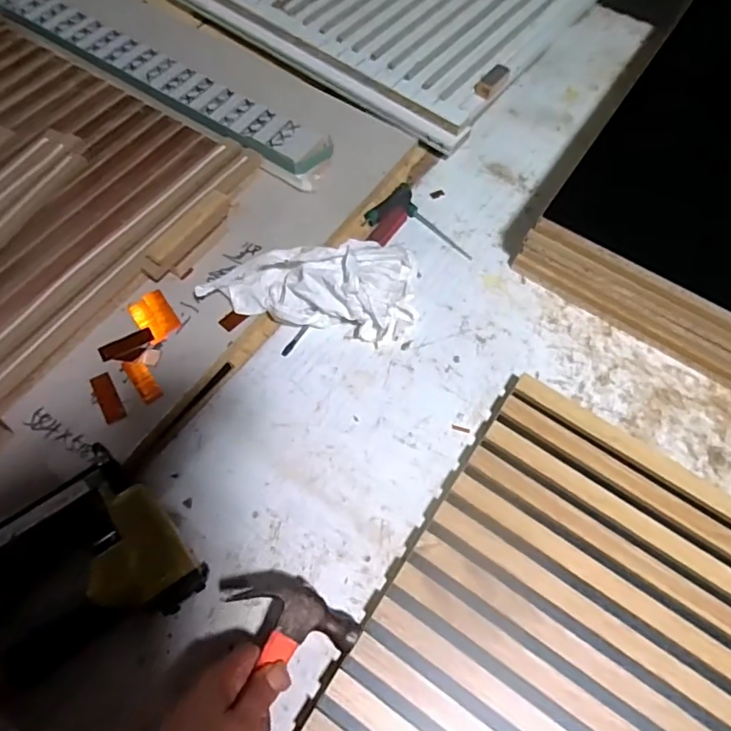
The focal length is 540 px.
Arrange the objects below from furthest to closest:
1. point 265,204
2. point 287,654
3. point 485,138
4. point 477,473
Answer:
1. point 485,138
2. point 265,204
3. point 477,473
4. point 287,654

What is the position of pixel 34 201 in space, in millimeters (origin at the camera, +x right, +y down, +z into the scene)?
(-358, -178, 581)

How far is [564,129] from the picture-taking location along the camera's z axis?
728 mm

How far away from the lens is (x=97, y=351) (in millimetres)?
525

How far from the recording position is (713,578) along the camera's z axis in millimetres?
449

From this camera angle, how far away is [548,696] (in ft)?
1.36

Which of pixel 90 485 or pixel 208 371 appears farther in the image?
pixel 208 371

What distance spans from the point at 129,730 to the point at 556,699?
326mm

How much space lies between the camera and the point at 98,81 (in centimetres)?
67.4

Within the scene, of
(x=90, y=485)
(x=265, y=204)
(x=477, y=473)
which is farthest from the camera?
(x=265, y=204)

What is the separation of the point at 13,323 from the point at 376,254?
35.8 cm

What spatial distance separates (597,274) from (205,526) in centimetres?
45.6

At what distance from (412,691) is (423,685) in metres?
0.01

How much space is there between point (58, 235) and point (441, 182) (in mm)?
442

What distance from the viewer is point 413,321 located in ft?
1.88

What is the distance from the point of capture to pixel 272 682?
377 millimetres

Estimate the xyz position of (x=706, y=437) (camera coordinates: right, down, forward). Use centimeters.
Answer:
(33.9, 7.1, 53.4)

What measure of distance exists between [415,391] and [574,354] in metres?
0.18

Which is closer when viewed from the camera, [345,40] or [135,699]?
[135,699]

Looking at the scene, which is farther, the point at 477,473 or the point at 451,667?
the point at 477,473

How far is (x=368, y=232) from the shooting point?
2.073ft

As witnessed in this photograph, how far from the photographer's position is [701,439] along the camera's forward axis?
53.2cm

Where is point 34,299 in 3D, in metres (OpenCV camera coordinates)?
(-0.329, -0.065, 0.533)
